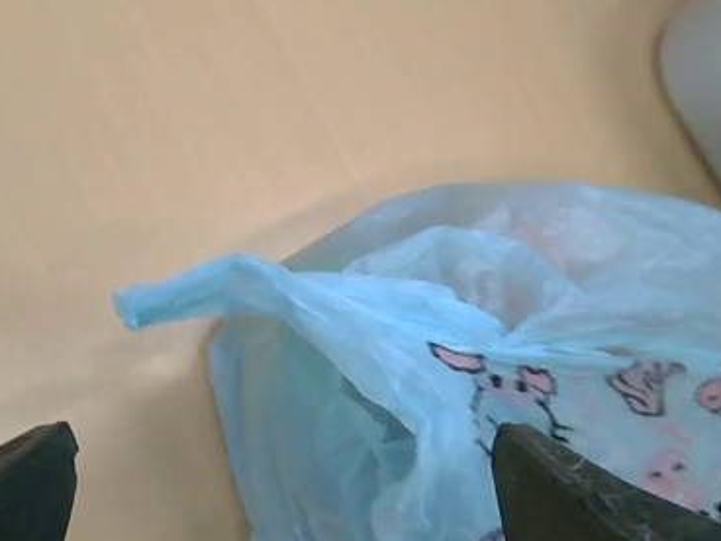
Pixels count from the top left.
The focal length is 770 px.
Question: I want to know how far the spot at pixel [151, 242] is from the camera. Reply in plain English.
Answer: Seen from the camera, the spot at pixel [151, 242] lies at a depth of 40.9 centimeters.

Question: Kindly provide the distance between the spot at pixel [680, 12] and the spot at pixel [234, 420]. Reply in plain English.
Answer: The segment joining the spot at pixel [680, 12] and the spot at pixel [234, 420] has a length of 48.2 centimeters.

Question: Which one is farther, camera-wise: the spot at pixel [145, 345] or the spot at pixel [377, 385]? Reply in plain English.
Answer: Of the spot at pixel [145, 345] and the spot at pixel [377, 385], the camera is farther from the spot at pixel [145, 345].

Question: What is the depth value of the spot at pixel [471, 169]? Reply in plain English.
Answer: The spot at pixel [471, 169] lies at roughly 52.3 centimeters from the camera.

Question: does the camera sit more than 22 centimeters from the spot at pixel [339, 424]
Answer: yes

